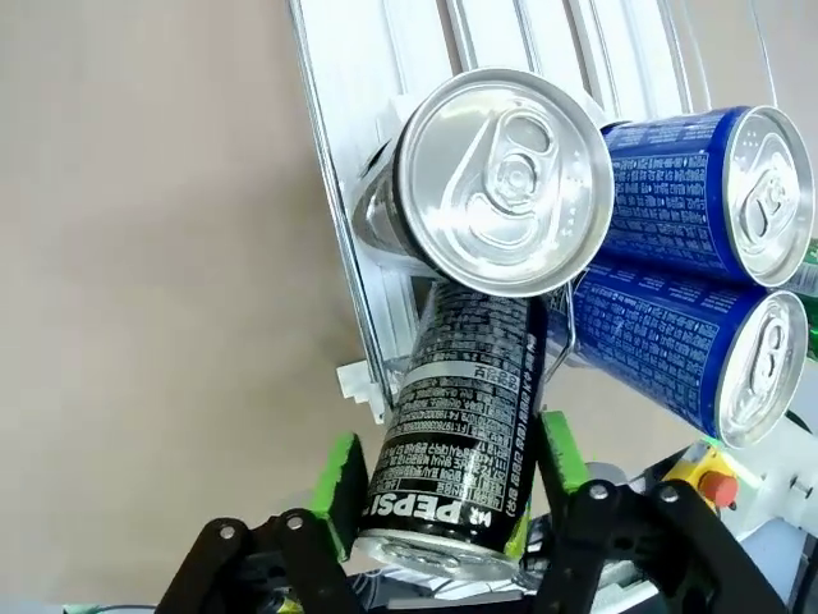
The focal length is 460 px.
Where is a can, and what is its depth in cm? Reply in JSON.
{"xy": [450, 486], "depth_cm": 11.0}
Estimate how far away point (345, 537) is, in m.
0.109
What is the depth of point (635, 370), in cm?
14.6
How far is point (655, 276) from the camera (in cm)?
14.5
